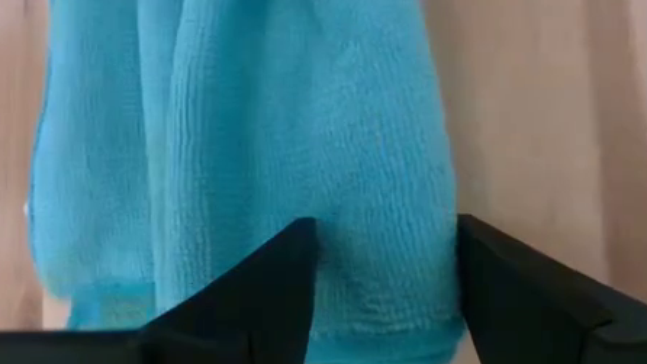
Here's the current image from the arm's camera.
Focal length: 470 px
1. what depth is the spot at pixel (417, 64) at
0.108m
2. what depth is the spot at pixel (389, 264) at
0.105m
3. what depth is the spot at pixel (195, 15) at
0.120m
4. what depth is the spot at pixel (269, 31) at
0.126m
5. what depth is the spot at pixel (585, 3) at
0.105m
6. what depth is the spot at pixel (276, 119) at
0.123m
